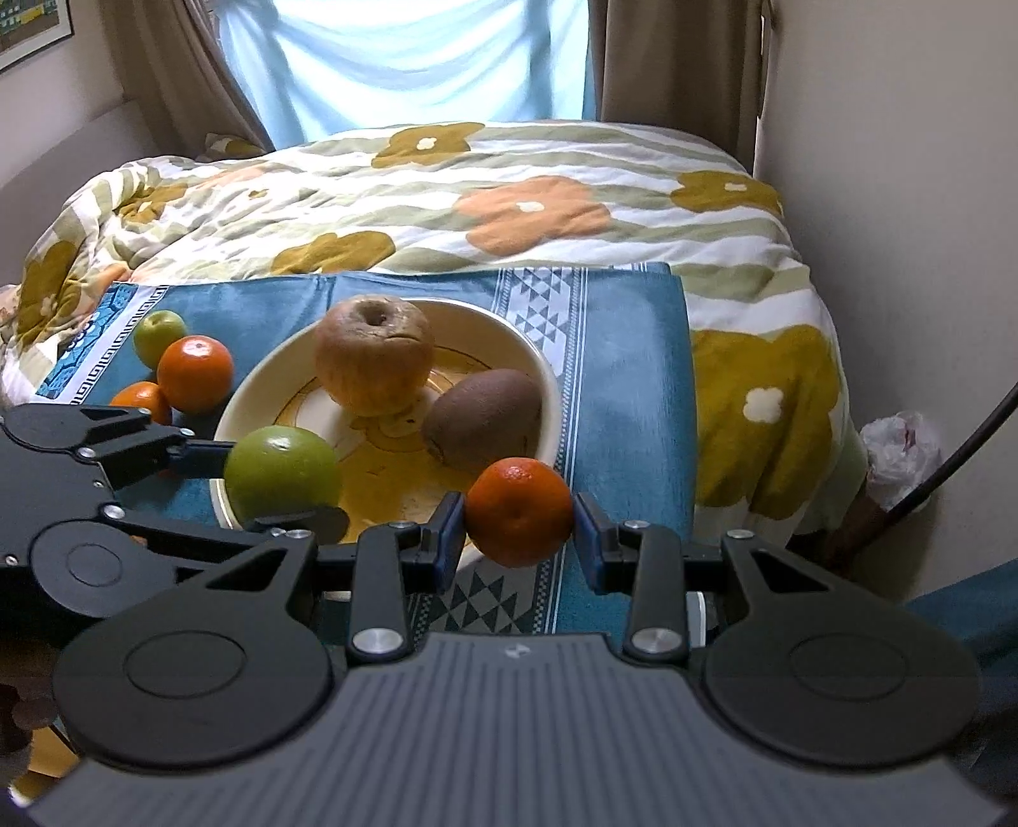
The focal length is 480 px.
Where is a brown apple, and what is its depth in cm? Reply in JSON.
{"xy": [373, 343], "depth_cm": 23.6}
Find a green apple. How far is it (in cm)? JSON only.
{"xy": [280, 469], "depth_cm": 17.7}
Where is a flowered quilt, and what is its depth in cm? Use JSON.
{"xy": [446, 196], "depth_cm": 86.3}
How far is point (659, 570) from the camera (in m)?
0.079
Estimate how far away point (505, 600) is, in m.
0.208
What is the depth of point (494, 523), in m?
0.130
